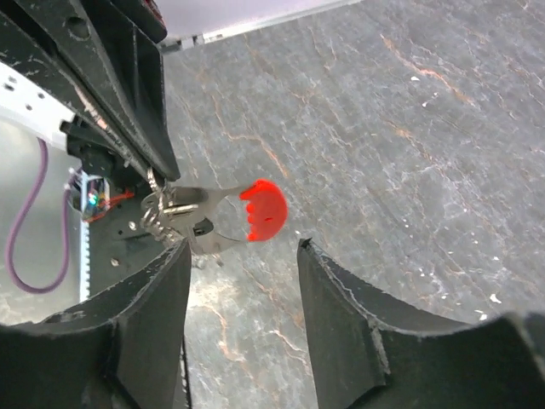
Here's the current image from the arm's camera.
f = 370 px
The spot at 381,61 vs the spot at 131,137, which is nearer the lens?
Options: the spot at 131,137 | the spot at 381,61
the spot at 131,137

The spot at 232,216 vs the spot at 542,20, which is nearer the lens?
Options: the spot at 542,20 | the spot at 232,216
the spot at 232,216

The spot at 357,152 vs the spot at 387,33, which is nearer the lens?
Options: the spot at 357,152 | the spot at 387,33
the spot at 357,152

